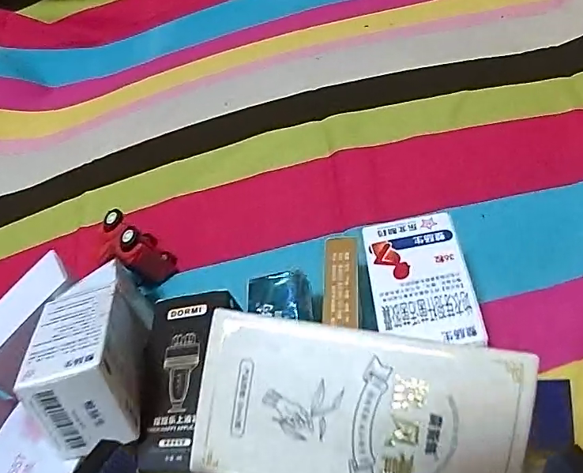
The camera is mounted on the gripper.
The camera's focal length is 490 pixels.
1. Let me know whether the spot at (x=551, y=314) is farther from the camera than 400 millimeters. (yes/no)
No
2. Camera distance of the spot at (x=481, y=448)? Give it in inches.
Around 4.4 inches
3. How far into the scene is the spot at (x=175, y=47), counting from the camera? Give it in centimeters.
Around 51.1 centimeters
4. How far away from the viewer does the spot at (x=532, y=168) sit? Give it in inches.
Around 10.4 inches
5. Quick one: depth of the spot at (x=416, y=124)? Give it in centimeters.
Around 31.5 centimeters
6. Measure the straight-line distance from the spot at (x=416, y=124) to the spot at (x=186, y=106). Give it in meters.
Around 0.204 meters
